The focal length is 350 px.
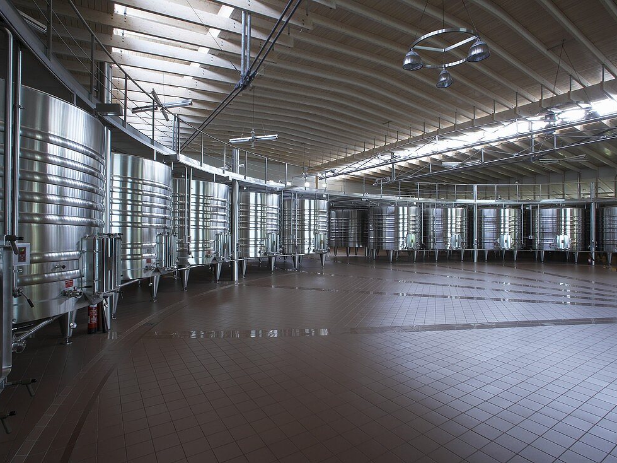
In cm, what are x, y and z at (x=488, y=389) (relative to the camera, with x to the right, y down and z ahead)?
(207, 181, 404)

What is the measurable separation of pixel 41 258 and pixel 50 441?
235 centimetres

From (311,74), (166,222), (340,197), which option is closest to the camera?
(166,222)

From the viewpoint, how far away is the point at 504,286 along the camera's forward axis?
1203 centimetres

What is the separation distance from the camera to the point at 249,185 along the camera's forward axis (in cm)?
1492

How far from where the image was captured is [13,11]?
13.0ft

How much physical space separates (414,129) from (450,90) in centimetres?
516

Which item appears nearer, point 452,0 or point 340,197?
point 452,0

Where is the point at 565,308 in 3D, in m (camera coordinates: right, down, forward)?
(6.13, 1.84, 8.37)

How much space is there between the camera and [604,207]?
2145 centimetres

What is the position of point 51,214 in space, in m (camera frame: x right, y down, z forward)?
(-3.33, -0.23, 4.65)

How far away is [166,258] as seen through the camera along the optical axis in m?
9.10

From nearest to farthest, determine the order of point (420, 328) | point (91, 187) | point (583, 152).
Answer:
point (91, 187), point (420, 328), point (583, 152)

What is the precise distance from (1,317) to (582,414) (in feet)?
18.2

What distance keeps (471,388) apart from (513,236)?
22.3 m

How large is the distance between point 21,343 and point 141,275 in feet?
13.0

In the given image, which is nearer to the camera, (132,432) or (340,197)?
(132,432)

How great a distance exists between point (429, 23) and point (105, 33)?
32.2ft

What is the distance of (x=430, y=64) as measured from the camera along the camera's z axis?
13.0 m

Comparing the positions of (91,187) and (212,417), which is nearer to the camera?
(212,417)

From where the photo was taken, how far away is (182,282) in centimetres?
1164

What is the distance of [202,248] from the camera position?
1127 cm

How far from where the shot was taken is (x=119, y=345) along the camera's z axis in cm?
550
